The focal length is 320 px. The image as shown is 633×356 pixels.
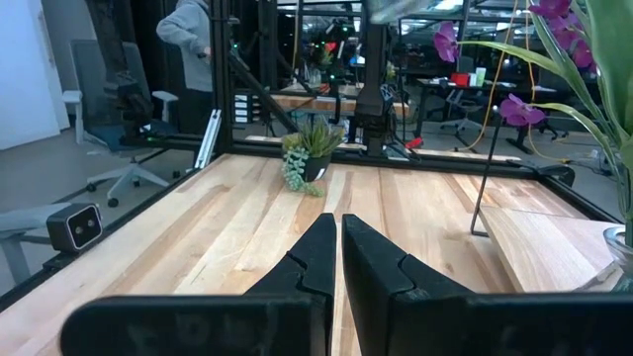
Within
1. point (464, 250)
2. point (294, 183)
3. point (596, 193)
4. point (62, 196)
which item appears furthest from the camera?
point (596, 193)

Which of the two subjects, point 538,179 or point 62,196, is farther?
point 62,196

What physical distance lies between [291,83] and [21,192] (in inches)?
86.70

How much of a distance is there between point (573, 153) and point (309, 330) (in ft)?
16.065

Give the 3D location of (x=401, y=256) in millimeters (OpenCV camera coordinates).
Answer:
(20, 18, 72)

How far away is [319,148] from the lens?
2.006 feet

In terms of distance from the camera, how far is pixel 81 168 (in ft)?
9.443

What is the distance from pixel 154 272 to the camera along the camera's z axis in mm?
366

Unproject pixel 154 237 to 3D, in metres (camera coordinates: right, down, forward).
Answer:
(-0.216, 0.084, 0.430)

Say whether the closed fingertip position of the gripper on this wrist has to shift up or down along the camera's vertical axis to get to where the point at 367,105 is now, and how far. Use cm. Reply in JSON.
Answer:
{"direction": "up", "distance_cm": 16.9}

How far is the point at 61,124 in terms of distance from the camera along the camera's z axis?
3.715 metres

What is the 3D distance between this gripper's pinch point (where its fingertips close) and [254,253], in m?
0.324

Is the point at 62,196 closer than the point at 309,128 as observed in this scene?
No

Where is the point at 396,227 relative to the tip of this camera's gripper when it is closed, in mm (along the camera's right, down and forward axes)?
(114, 62, 379)

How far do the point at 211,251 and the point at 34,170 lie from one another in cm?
336.9

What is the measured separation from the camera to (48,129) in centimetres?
358.7

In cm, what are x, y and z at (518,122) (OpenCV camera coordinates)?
(20.3, -5.3, 31.5)

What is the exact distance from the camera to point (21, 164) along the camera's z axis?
9.587 feet

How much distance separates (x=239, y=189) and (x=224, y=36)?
355 mm

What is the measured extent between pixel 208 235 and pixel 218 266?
7.3 cm

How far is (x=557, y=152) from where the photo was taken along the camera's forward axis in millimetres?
3788

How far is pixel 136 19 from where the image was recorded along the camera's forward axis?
331.4cm

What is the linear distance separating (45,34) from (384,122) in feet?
14.282

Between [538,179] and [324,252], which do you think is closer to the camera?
[324,252]

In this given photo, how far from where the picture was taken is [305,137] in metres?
0.612

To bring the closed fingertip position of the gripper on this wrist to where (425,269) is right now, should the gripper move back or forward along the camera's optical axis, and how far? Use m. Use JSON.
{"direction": "back", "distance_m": 0.043}

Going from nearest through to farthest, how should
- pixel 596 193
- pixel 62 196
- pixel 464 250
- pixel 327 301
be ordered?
pixel 327 301
pixel 464 250
pixel 62 196
pixel 596 193
